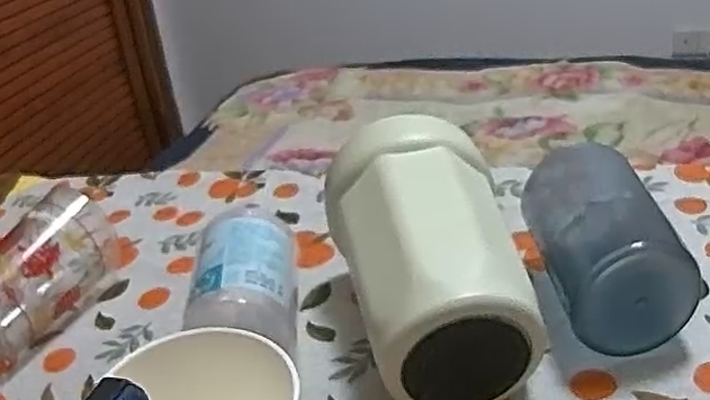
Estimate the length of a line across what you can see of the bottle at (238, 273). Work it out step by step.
Physical size ~ 4.9 cm
Opposite edges: (196, 264), (295, 287)
Size in pixels = sqrt((295 - 196)**2 + (287 - 264)**2) = 102 px
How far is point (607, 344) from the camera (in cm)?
30.0
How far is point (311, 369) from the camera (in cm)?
32.4
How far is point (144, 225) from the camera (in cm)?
46.9
